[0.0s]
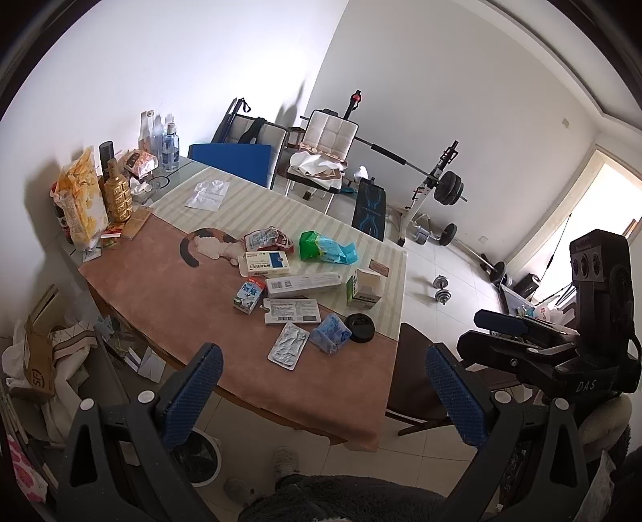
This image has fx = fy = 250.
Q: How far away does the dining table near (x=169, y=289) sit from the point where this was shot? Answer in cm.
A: 53.1 centimeters
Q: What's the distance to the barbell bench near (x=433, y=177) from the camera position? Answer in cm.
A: 192.5 centimeters
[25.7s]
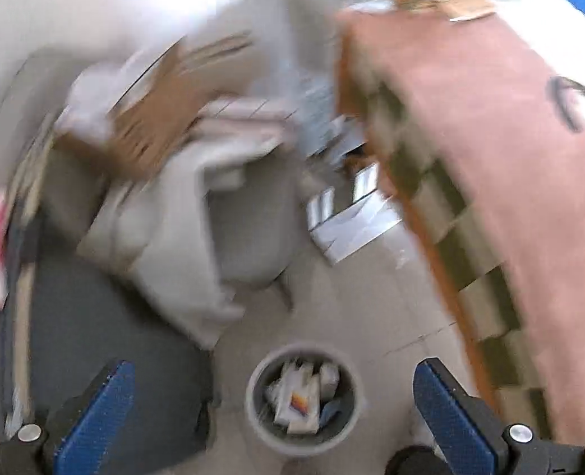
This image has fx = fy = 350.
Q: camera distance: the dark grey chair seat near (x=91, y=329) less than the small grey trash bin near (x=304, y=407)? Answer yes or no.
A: yes
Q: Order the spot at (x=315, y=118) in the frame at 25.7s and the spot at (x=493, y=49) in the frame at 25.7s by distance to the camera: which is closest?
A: the spot at (x=493, y=49) in the frame at 25.7s
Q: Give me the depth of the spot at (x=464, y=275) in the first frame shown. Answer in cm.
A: 230.8 centimeters
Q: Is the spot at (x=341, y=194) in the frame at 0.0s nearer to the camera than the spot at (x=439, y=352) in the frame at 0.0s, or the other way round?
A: the spot at (x=439, y=352) in the frame at 0.0s
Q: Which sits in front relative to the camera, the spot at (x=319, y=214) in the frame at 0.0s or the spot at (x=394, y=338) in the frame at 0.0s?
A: the spot at (x=394, y=338) in the frame at 0.0s
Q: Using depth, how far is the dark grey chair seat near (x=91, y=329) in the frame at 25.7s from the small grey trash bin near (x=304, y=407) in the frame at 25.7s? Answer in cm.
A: 48.8 centimeters
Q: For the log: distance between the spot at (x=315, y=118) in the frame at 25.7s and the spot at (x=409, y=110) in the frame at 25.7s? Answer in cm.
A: 39.0 centimeters
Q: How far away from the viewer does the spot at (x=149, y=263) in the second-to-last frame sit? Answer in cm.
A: 54.9 centimeters
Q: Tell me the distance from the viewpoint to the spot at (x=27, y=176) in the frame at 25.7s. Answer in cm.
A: 40.0 centimeters
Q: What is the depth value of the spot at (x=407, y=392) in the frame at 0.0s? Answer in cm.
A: 89.5 centimeters
